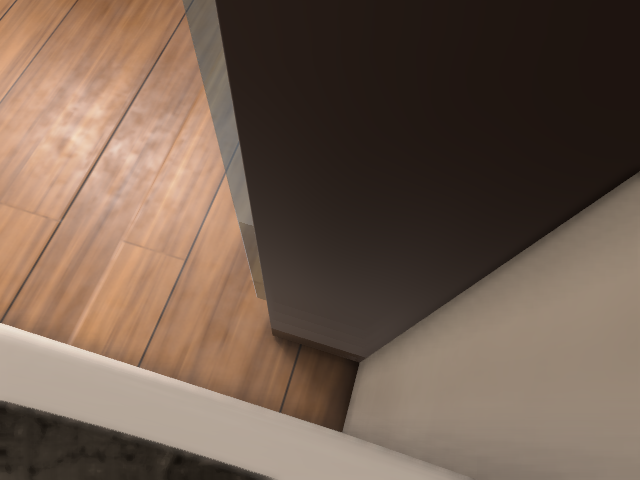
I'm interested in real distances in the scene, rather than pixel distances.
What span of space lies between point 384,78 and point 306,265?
25.0 cm

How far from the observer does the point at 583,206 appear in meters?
0.203

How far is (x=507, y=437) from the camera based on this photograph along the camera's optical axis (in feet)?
0.695

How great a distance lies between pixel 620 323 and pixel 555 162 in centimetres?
7.0

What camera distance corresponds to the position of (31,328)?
31.80 inches

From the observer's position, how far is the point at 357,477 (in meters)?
0.029

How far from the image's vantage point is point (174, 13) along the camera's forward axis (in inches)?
44.81

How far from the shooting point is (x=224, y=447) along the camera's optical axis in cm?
2.2

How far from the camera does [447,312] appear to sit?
0.369 metres

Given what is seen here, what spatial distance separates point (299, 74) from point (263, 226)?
177mm

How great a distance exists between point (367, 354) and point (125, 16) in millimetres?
1064

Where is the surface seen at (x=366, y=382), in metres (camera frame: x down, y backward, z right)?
(0.228, -0.679, 0.075)

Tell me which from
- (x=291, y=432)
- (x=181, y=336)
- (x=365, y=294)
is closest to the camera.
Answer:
(x=291, y=432)

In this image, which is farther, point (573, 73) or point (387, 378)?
point (387, 378)

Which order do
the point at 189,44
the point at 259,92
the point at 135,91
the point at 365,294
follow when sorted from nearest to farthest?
the point at 259,92, the point at 365,294, the point at 135,91, the point at 189,44

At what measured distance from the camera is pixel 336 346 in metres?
0.741

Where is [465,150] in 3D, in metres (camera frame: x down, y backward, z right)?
(-0.041, -0.192, 0.066)

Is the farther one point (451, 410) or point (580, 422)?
point (451, 410)

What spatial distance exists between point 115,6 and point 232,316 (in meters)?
0.908

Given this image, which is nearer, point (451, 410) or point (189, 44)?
point (451, 410)

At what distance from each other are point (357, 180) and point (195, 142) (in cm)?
83.6

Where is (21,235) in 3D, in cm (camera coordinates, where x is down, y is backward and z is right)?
(-0.9, -87.5, -61.7)

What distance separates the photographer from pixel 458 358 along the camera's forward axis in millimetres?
311
